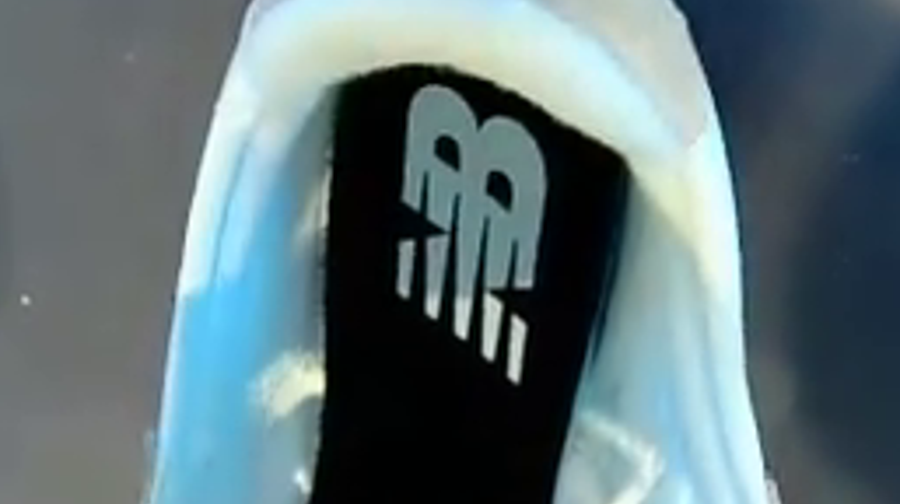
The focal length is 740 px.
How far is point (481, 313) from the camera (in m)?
0.15
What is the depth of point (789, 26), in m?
0.17
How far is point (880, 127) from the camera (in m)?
0.17
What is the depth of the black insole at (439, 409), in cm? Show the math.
Physical span ≈ 5.1 cm
Edges: (324, 400), (568, 421)
Span in pixels = √((568 - 324)² + (421 - 400)²) = 245 px
Depth = focal length · physical span / span in pixels = 740 · 5.1 / 245 = 15.4 cm
